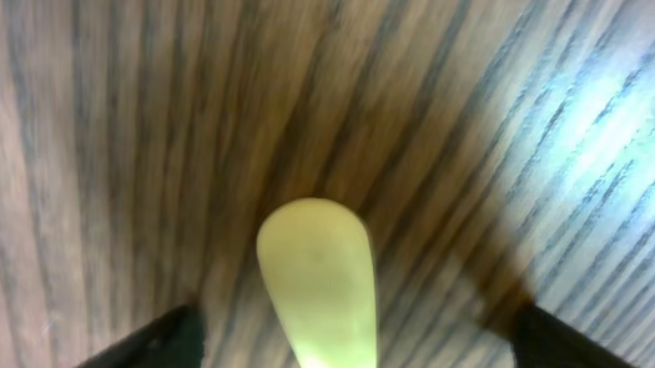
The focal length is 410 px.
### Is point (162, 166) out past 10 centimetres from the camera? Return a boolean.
false

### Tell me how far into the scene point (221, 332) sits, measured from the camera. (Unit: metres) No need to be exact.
about 0.10 metres

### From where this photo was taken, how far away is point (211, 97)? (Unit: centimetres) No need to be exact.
about 7 centimetres

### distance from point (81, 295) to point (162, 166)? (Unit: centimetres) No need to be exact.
about 4 centimetres

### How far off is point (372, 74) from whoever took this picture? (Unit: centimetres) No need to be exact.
about 7 centimetres

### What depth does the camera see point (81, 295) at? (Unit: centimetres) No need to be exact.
about 10 centimetres

